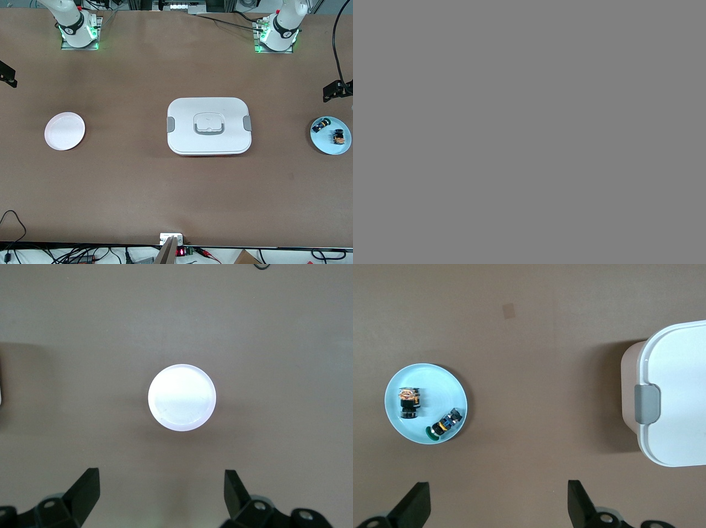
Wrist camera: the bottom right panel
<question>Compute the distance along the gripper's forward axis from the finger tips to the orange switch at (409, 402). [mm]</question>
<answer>341 mm</answer>
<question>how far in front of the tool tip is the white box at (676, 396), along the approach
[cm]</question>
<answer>20.8 cm</answer>
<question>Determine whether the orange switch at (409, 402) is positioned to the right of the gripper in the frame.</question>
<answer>no</answer>
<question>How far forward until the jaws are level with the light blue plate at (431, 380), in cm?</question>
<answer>36.5 cm</answer>
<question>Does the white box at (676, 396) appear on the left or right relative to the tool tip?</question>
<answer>right</answer>
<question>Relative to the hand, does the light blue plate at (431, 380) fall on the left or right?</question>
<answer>left</answer>
